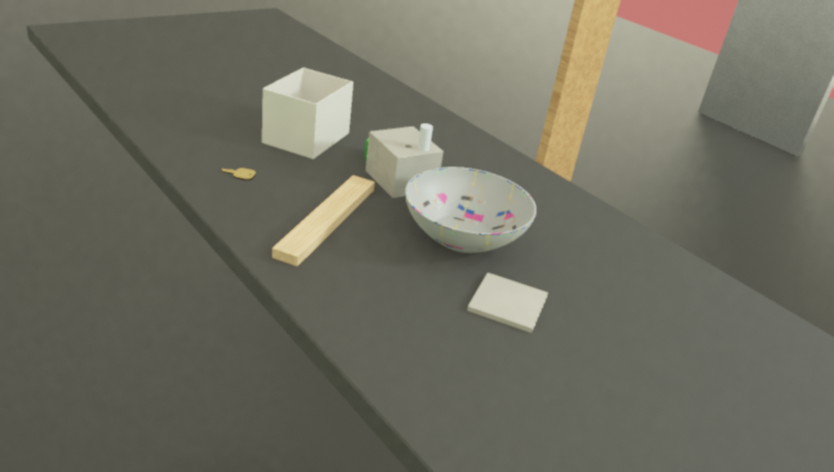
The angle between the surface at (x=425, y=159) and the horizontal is 90 degrees.
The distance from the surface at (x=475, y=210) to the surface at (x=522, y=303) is 196 millimetres.
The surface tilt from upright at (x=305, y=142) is 0 degrees.
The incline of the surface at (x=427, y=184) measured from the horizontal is 63 degrees.
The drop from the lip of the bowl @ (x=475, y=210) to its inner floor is 53 millimetres.
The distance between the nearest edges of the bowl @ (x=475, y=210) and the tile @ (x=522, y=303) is 30 millimetres.
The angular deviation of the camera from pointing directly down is 58 degrees.
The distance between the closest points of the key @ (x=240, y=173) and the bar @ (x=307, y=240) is 123 millimetres.
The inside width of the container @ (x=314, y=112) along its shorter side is 87 millimetres.
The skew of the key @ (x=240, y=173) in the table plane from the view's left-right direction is 10 degrees.
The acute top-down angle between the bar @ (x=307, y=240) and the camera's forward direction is 17 degrees.
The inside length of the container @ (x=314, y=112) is 113 millimetres.
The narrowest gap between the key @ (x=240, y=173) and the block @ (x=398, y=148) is 163 millimetres.
